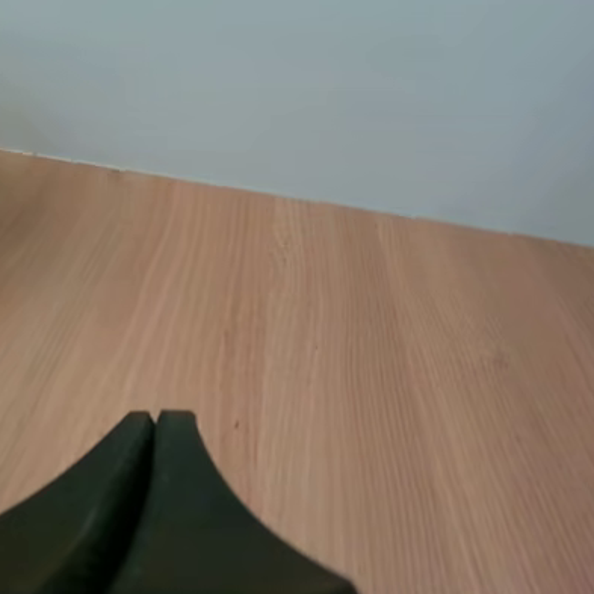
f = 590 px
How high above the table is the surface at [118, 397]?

0.000m

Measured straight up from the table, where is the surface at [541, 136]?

0.085m

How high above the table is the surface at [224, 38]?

0.117m

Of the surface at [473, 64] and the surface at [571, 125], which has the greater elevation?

the surface at [473, 64]

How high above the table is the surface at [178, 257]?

0.000m

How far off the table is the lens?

0.220m

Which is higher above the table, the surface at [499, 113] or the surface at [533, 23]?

the surface at [533, 23]

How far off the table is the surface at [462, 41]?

0.141m

